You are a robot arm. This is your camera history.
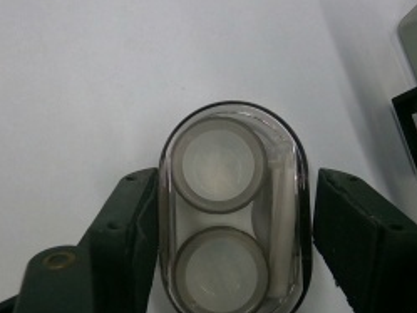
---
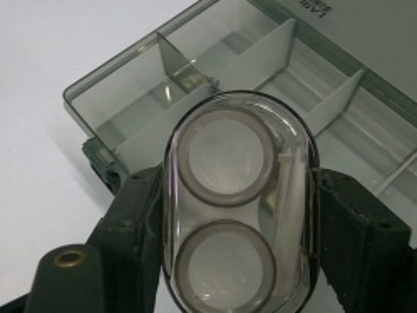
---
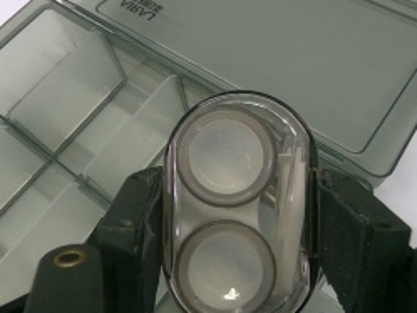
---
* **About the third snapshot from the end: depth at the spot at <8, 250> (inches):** 4
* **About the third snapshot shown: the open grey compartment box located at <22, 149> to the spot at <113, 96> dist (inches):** 2
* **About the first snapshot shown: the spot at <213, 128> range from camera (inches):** 4
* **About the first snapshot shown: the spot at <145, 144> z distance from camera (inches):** 5
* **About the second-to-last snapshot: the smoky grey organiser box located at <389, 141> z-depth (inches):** 8
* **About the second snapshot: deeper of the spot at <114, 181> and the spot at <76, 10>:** spot at <76, 10>
